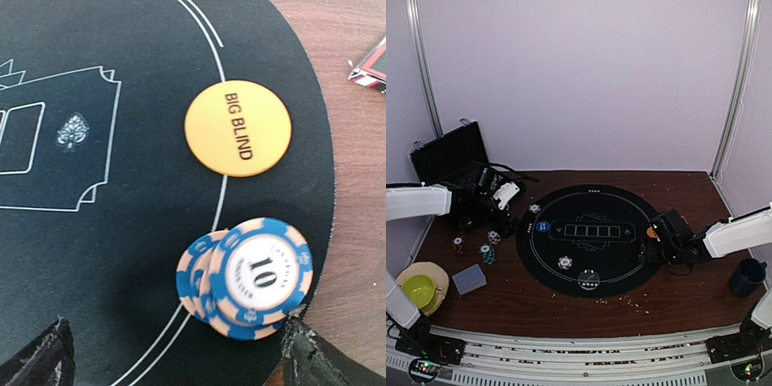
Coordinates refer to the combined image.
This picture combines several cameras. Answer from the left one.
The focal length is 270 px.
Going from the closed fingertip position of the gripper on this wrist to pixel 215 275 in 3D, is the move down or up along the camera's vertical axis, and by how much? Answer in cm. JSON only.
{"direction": "up", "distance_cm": 2.5}

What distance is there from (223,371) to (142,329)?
0.130 feet

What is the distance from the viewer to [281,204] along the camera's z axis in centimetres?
11.4

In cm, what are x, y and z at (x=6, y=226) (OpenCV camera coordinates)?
(-10.3, 1.9, 12.7)

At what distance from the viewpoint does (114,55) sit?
0.472 ft

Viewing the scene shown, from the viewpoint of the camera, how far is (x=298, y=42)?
132 mm

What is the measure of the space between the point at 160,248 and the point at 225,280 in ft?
0.115

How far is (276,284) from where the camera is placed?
91mm

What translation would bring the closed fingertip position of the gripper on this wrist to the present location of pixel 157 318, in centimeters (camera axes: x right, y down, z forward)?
(-0.9, 0.0, 1.6)

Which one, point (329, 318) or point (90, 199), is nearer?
point (329, 318)

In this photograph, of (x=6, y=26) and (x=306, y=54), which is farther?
(x=6, y=26)

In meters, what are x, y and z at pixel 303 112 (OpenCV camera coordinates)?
(0.054, -0.039, 0.122)

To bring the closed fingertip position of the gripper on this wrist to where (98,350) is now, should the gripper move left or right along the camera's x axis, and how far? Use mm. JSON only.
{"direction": "left", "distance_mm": 37}

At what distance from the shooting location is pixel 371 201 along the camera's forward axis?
111 mm

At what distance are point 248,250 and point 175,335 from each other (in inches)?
1.97

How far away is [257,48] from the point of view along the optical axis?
0.439ft

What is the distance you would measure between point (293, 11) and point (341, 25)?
0.033 metres

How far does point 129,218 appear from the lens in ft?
0.394

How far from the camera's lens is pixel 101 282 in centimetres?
11.4

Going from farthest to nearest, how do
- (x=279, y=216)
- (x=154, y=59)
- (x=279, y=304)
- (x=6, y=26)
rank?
(x=6, y=26) → (x=154, y=59) → (x=279, y=216) → (x=279, y=304)

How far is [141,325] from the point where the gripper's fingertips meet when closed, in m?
0.023

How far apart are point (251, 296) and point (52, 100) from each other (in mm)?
149

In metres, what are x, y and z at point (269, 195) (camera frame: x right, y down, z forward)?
(0.033, 0.001, 0.115)

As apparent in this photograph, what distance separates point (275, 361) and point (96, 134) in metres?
0.138

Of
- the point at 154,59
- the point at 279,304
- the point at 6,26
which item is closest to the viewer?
the point at 279,304

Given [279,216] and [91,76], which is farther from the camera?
[91,76]

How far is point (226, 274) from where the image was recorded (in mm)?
93
